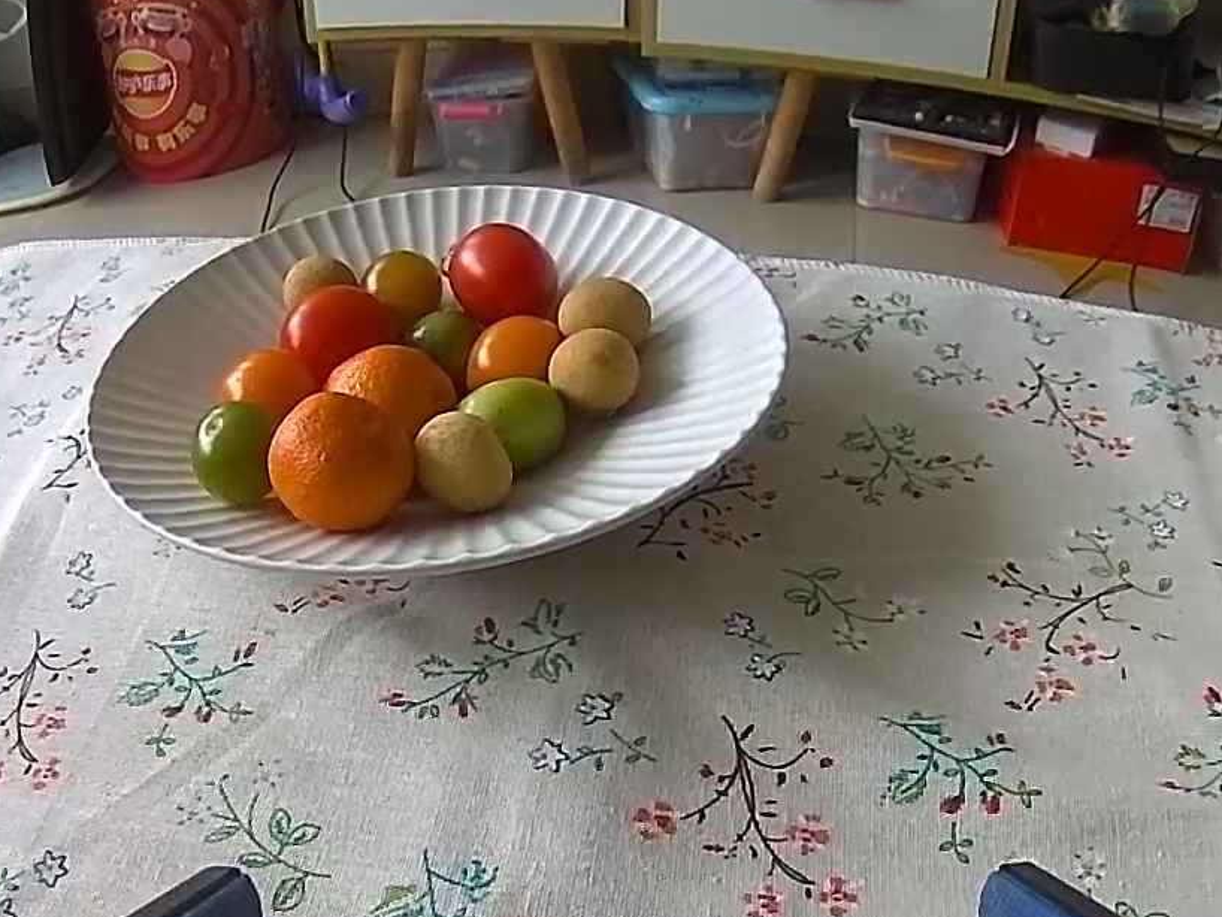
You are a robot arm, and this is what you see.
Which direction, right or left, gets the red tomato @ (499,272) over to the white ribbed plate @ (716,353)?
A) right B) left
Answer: A
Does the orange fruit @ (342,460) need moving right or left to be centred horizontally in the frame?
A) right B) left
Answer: A
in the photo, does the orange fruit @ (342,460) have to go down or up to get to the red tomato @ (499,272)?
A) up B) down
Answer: A
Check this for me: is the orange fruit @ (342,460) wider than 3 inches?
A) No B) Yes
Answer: A
